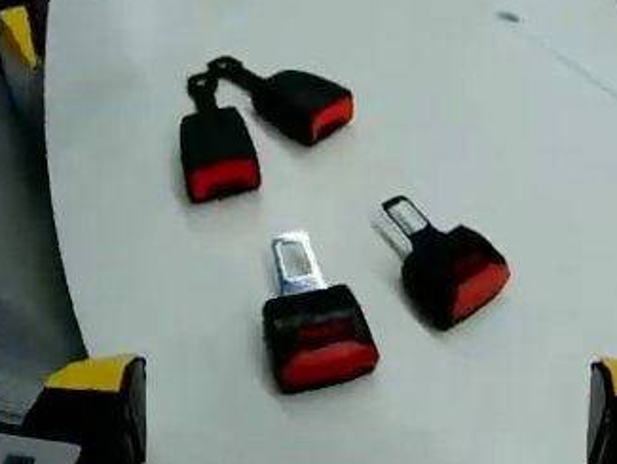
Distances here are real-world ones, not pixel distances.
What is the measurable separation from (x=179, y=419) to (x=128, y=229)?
13.1cm

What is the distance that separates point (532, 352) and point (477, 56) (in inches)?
12.93

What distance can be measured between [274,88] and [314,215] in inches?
4.36

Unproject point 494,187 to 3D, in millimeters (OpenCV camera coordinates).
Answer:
(134, -30, 268)

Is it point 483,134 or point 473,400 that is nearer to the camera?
point 473,400

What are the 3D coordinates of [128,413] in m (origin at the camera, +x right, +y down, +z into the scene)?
(-0.044, 0.045, 0.083)

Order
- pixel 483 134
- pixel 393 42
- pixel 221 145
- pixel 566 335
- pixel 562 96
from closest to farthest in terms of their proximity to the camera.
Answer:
1. pixel 566 335
2. pixel 221 145
3. pixel 483 134
4. pixel 562 96
5. pixel 393 42

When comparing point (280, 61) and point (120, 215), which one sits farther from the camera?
point (280, 61)

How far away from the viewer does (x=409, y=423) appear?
18.0 centimetres

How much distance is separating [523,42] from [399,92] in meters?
0.223

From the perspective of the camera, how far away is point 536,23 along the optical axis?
0.449 metres

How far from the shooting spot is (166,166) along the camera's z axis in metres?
0.289

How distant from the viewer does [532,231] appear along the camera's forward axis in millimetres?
243

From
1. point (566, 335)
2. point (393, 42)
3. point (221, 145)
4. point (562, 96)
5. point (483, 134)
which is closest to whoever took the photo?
point (566, 335)

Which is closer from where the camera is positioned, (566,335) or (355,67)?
(566,335)

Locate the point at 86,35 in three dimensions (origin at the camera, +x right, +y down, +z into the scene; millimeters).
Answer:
(-316, -252, 445)

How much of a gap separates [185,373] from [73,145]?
0.231 metres

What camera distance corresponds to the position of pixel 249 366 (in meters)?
0.201

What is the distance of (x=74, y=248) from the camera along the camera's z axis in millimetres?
244

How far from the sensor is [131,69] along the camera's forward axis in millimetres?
378

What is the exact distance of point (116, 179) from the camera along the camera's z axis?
0.281m

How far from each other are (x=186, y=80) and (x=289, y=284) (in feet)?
0.796

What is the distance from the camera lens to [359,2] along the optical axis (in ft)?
1.534
